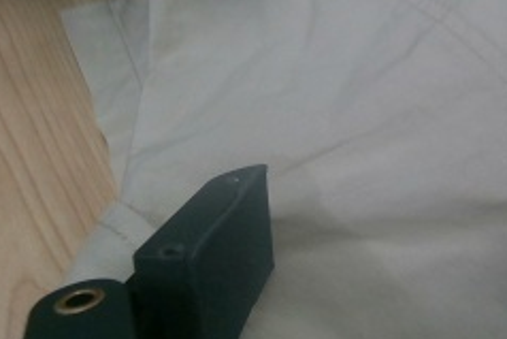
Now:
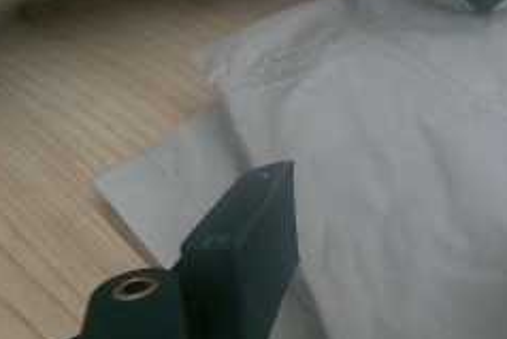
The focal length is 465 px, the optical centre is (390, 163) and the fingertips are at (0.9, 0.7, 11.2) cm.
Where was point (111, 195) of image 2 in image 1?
[74, 38]
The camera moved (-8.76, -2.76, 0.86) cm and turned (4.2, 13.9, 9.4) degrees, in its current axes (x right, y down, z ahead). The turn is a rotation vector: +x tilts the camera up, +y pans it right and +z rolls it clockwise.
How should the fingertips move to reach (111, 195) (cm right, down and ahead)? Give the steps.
Same point in image 1: (74, 38)
Lens distortion: small
With the camera's turn undone = (74, 38) rotated by (-4.2, -13.9, -9.4) degrees = (-140, 124)
Disparity in x = -140 − 111 = -251 px
Pixels from centre = -140 − 390 = -530 px
Depth = (focal length × move right − pixels from centre × move ahead) / disparity = (465 × (-8.76) − (-530) × 0.86) / (-251) = (-4073.4 − (-455.8)) / (-251) = -3617.6 / (-251) = 14.4 cm
Right of the camera = (x − centre x) × depth / focal length = (111 − 390) × 14.4 / 465 = -8.6 cm
Down from the camera = (y − centre y) × depth / focal length = (195 − 163) × 14.4 / 465 = 1.0 cm
Offset = (right, down, depth) − fingertips = (-8.6, 1.0, 14.4) − (0.9, 0.7, 11.2) = (-9.5, 0.3, 3.2) cm
If I closed now, would that point be between the fingertips? no
